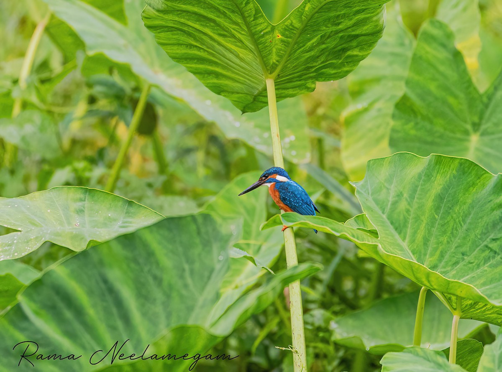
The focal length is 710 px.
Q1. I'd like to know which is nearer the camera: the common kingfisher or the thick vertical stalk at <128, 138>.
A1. The common kingfisher.

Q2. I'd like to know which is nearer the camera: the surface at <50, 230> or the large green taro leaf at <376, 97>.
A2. The surface at <50, 230>.

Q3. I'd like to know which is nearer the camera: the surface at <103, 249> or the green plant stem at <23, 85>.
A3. The surface at <103, 249>.

